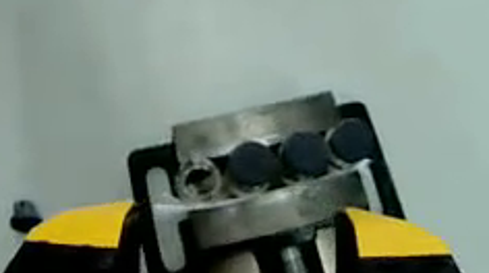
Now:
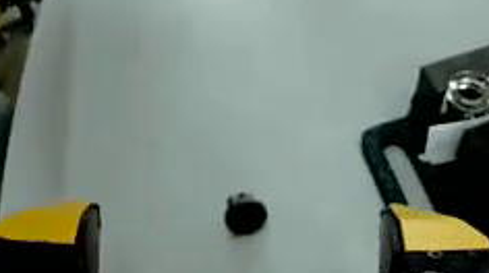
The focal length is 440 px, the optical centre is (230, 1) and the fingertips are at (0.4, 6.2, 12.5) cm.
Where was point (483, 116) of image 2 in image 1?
[211, 202]
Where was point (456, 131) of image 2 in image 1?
[178, 212]
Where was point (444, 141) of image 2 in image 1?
[164, 220]
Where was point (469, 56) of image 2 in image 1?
[224, 124]
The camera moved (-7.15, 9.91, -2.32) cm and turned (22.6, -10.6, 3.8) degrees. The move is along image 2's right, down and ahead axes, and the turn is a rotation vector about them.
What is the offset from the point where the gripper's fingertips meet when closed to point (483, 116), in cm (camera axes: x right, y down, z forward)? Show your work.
Match in image 1: (211, 202)
Lens distortion: noticeable, but triangulation still works here
Without the rotation = (211, 202) rotated by (-22.6, 10.6, -3.8) degrees = (327, 479)
Disparity in y = 479 - 116 = 363 px
Pixels from centre = 479 - 1 = 478 px
Depth = (focal length * move down - pixels from centre * move ahead) / disparity = (440 * 9.91 - 478 * (-2.32)) / 363 = (4360.4 - (-1108.96)) / 363 = 5469.36 / 363 = 15.1 cm
Right of the camera ≈ 10.1 cm
Down from the camera ≈ 4.6 cm
Offset = (right, down, depth) - fingertips = (10.1, 4.6, 15.1) - (0.4, 6.2, 12.5) = (9.7, -1.6, 2.6) cm
Between the fingers? no
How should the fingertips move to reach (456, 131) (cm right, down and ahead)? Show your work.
Match in image 1: (178, 212)
Lens distortion: noticeable, but triangulation still works here
Without the rotation = (178, 212) rotated by (-22.6, 10.6, -3.8) degrees = (283, 494)
Disparity in y = 494 - 131 = 363 px
Pixels from centre = 494 - 1 = 493 px
Depth = (focal length * move down - pixels from centre * move ahead) / disparity = (440 * 9.91 - 493 * (-2.32)) / 363 = (4360.4 - (-1143.76)) / 363 = 5504.16 / 363 = 15.2 cm
Right of the camera ≈ 8.9 cm
Down from the camera ≈ 5.1 cm
Offset = (right, down, depth) - fingertips = (8.9, 5.1, 15.2) - (0.4, 6.2, 12.5) = (8.5, -1.1, 2.7) cm
Between the fingers? no
